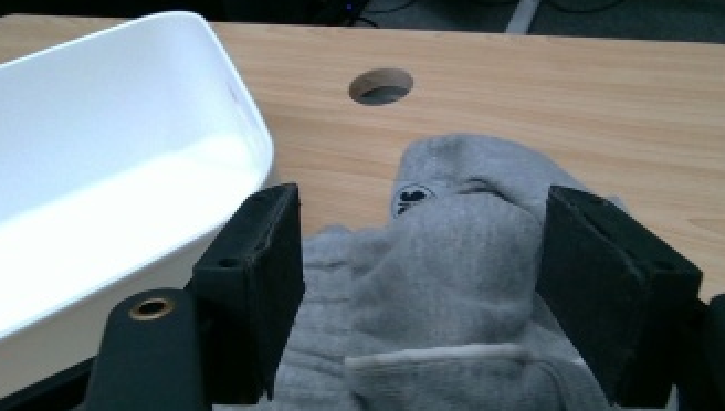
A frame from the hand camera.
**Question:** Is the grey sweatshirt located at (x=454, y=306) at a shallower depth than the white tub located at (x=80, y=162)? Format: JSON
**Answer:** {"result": true}

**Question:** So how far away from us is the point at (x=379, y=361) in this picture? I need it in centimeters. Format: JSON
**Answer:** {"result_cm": 11.0}

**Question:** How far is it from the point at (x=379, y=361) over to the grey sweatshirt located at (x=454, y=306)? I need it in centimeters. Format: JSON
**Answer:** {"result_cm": 2.2}

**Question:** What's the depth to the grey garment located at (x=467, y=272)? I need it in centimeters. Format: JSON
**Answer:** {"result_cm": 11.9}

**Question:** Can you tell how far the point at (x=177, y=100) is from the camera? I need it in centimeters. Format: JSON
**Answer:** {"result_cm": 32.5}

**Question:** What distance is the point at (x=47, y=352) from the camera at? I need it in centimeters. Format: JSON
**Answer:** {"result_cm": 16.0}

